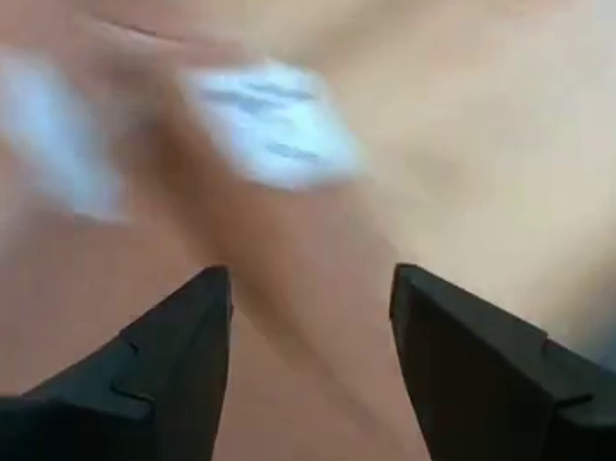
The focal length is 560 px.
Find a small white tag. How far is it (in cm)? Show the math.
Location: (278, 129)
Edges: (243, 67), (309, 186)
Span in pixels = √((309 − 243)² + (186 − 67)²) = 136 px
Actual span ≈ 4.5 cm
Distance from the camera = focal length × actual span ÷ span in pixels = 560 × 4.5 ÷ 136 = 18.5 cm
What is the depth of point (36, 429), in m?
0.035
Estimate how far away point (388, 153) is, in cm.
18.0
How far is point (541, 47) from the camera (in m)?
0.183
